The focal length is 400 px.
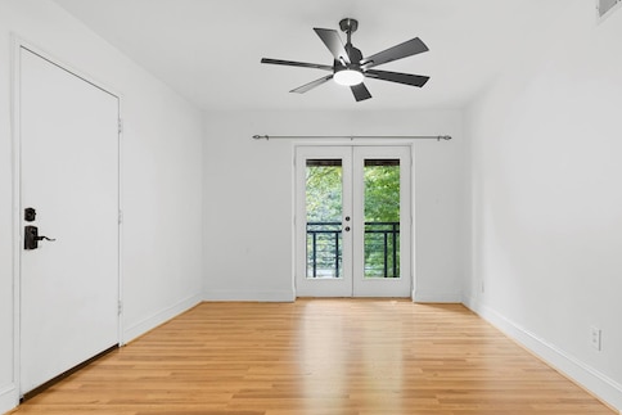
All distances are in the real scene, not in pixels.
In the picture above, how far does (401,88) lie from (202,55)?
2023mm

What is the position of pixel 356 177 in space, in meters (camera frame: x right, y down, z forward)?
(0.62, -0.39, 5.30)

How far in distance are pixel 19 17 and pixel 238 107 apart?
9.13 feet

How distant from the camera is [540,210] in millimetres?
2920

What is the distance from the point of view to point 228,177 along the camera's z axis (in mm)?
5333

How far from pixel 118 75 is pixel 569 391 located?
4096 millimetres

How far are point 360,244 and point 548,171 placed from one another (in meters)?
2.81

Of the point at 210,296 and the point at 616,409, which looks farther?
the point at 210,296

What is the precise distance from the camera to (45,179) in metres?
2.65

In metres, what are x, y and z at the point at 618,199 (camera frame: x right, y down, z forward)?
(1.67, -0.04, 2.04)

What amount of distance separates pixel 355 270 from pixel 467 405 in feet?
10.3

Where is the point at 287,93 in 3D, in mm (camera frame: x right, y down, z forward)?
(-254, -1282, 4507)

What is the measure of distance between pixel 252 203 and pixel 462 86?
2916 mm

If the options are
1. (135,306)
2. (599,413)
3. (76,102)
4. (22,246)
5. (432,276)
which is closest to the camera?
(599,413)

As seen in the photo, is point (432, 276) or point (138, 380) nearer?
point (138, 380)

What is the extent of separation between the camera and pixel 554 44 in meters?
2.75

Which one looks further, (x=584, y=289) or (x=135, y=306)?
(x=135, y=306)

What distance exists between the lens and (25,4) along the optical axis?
2.52 meters

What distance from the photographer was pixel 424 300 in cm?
500

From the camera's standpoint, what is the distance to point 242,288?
17.3 feet

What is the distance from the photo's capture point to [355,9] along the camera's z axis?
8.73 ft

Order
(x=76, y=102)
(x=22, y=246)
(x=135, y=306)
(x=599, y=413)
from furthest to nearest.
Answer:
1. (x=135, y=306)
2. (x=76, y=102)
3. (x=22, y=246)
4. (x=599, y=413)

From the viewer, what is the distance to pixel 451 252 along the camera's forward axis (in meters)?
5.00
